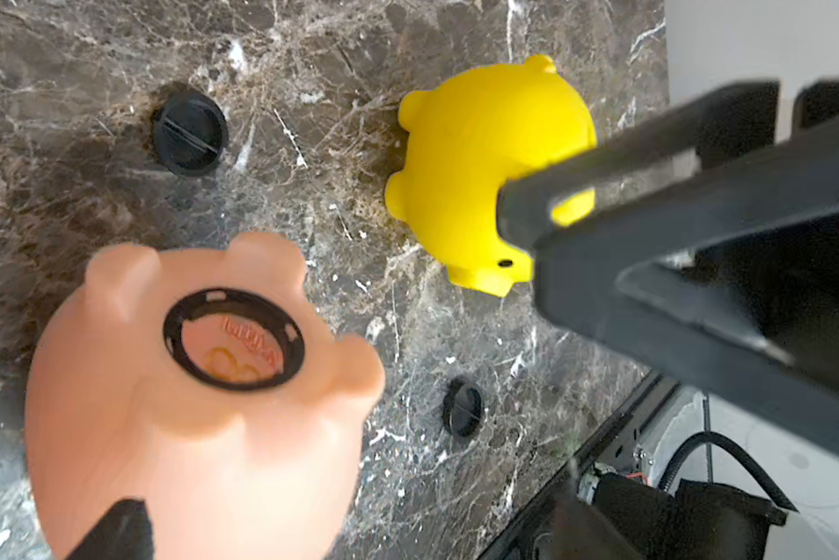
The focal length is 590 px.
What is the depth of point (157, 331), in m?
0.172
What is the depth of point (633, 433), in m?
0.571
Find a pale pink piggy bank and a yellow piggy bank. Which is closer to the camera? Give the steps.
Pale pink piggy bank: pixel (201, 401), depth ≈ 15.6 cm
Yellow piggy bank: pixel (500, 121), depth ≈ 29.3 cm
Depths: 15.6 < 29.3
Closer: pale pink piggy bank
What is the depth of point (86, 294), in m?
0.175
